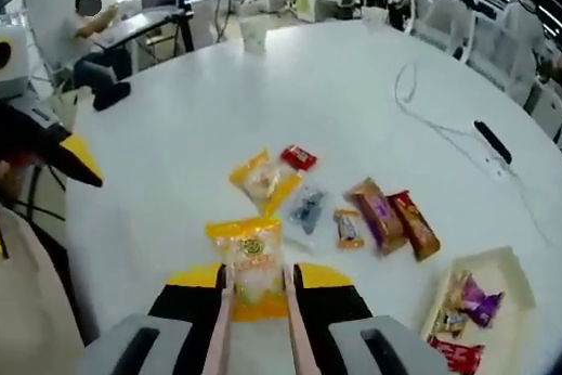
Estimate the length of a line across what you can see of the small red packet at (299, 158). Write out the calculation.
Physical span ≈ 3.8 cm
Edge pixels: (284, 150), (311, 166)
Span in pixels = sqrt((311 - 284)^2 + (166 - 150)^2) = 31 px
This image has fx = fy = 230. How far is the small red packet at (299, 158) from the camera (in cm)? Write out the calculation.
Depth = focal length * physical span / span in pixels = 230 * 3.8 / 31 = 28.2 cm
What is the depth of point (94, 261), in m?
0.191
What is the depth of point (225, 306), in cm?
7.3
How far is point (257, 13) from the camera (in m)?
3.995
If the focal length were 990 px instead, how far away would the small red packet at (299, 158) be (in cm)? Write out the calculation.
Depth = focal length * physical span / span in pixels = 990 * 3.8 / 31 = 121.4 cm
